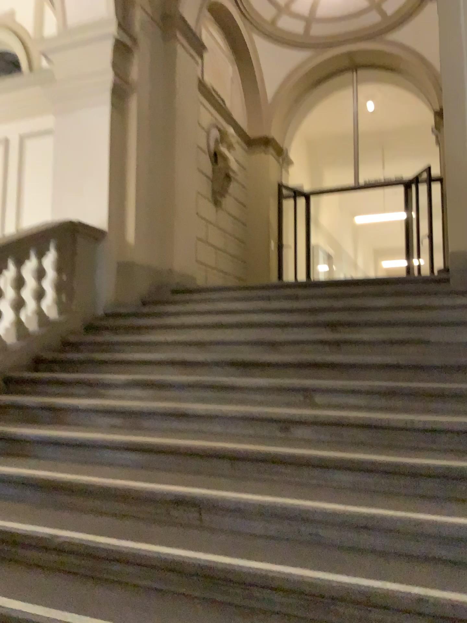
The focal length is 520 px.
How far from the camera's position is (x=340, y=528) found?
80.7 inches

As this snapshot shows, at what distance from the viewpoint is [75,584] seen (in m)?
2.00

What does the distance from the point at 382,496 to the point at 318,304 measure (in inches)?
91.2

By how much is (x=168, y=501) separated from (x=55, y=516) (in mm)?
496

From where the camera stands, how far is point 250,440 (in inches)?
108

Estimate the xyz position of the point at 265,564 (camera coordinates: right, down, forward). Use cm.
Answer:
(11, 90, 185)

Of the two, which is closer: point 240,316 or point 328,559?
point 328,559

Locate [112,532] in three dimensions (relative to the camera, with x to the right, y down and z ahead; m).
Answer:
(-0.51, 0.92, 2.15)

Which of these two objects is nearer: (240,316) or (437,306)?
(437,306)

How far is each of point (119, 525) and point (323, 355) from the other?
1.82 m

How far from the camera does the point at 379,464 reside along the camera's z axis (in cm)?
238

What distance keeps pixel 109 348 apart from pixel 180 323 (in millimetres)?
653

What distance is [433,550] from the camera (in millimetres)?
1884

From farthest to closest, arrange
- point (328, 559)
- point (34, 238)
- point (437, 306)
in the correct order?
point (34, 238) → point (437, 306) → point (328, 559)

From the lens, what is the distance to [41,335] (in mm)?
4422

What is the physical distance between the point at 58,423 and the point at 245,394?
115 cm

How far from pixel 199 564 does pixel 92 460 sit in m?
1.06

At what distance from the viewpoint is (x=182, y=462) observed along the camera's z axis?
2.66 m

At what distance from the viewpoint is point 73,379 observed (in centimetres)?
368

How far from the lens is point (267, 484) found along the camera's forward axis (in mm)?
2379

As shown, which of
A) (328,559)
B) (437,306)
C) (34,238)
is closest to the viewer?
(328,559)

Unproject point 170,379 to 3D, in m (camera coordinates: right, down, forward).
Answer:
(-0.44, 0.48, 3.57)
